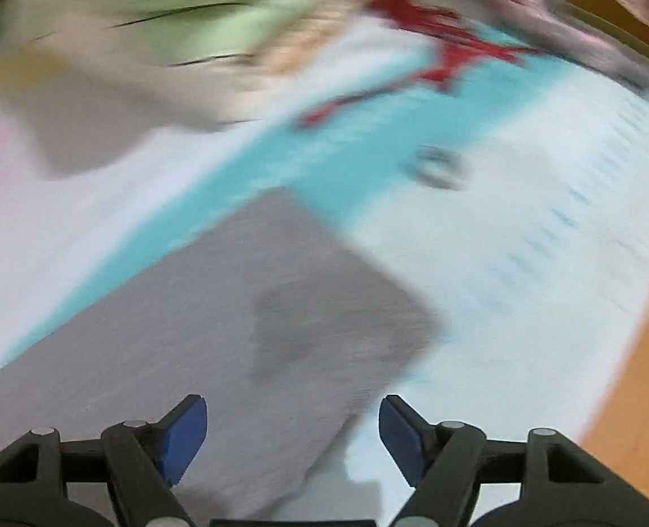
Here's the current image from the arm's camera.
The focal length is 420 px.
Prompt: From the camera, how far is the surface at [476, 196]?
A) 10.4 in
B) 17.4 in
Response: A

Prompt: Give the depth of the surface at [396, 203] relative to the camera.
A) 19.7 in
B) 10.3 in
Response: B

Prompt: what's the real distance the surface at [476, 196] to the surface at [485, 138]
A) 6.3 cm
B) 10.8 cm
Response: A

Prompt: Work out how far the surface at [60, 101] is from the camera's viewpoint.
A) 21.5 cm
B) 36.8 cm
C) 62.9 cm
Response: B

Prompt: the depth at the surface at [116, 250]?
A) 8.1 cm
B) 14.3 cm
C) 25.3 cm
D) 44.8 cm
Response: C

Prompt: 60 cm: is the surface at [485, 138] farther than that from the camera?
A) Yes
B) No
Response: B

